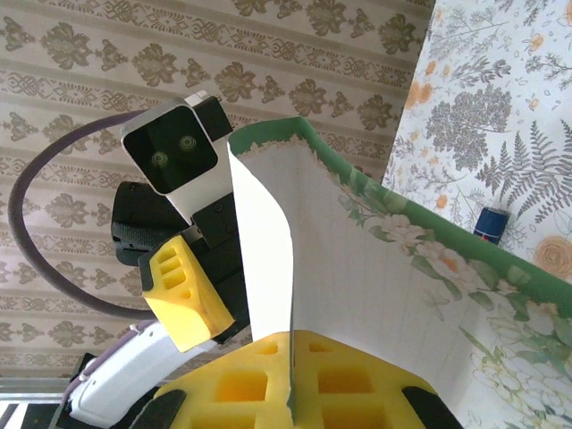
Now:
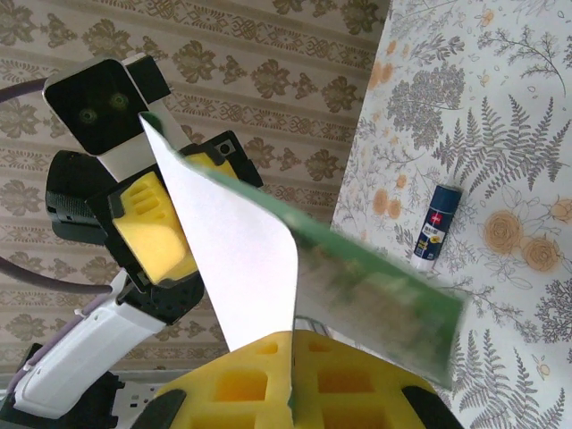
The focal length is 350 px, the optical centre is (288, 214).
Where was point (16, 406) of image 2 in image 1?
[72, 414]
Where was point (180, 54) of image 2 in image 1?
[222, 75]
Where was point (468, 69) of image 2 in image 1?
[516, 92]
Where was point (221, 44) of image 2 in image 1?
[261, 65]
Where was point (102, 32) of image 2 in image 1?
[150, 55]
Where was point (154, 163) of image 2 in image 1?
[225, 194]
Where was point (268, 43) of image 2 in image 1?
[306, 63]
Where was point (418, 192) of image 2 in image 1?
[461, 213]
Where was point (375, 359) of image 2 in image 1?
on the gripper
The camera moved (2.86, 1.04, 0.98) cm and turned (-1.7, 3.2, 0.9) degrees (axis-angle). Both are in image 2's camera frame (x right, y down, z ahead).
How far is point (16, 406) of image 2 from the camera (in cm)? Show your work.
Same point in image 1: (72, 414)
Lens distortion: small
Corrected for the turn = (72, 414) rotated by (1.7, -3.2, -0.9) degrees = (51, 411)
Disparity in x = 51 − 16 = 35 px
Pixels from centre = 51 − 288 = -237 px
Depth = (focal length × move right − pixels from centre × move ahead) ÷ disparity = (350 × 2.86 − (-237) × 0.98) ÷ 35 = (1001 − (-232.26)) ÷ 35 = 1233.26 ÷ 35 = 35.2 cm
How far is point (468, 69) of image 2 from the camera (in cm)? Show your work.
Same point in image 1: (516, 92)
Lens distortion: small
Corrected for the turn = (516, 92) rotated by (1.7, -3.2, -0.9) degrees = (489, 81)
Disparity in x = 489 − 468 = 21 px
Pixels from centre = 489 − 288 = 201 px
Depth = (focal length × move right − pixels from centre × move ahead) ÷ disparity = (350 × 2.86 − 201 × 0.98) ÷ 21 = (1001 − 196.98) ÷ 21 = 804.02 ÷ 21 = 38.3 cm
